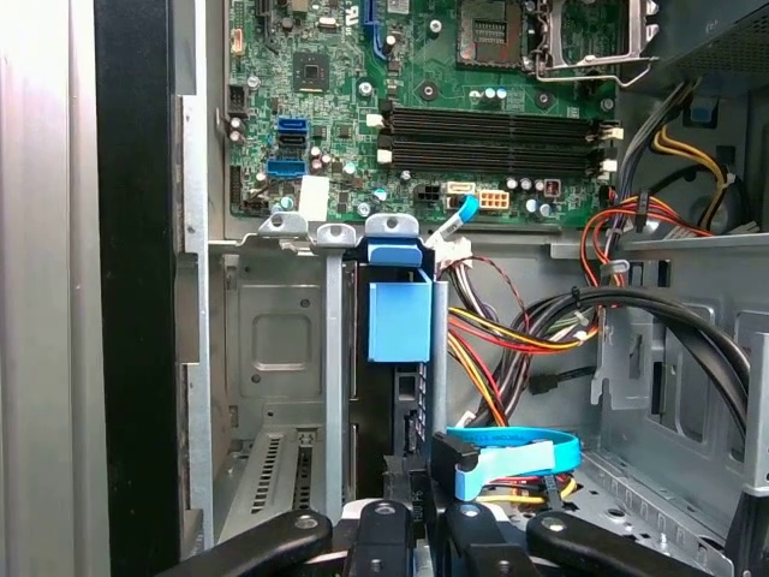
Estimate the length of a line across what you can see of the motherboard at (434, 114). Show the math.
Physical span ≈ 24.4 cm
Edges: (225, 114), (613, 114)
Apparent span = 613 - 225 = 388 px
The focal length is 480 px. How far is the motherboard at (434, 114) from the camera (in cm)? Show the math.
Depth = focal length · physical span / apparent span = 480 · 24.4 / 388 = 30.2 cm
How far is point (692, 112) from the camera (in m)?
0.328
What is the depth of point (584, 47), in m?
0.302
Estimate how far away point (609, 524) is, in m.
0.230
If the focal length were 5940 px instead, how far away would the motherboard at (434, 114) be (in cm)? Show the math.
Depth = focal length · physical span / apparent span = 5940 · 24.4 / 388 = 373.5 cm
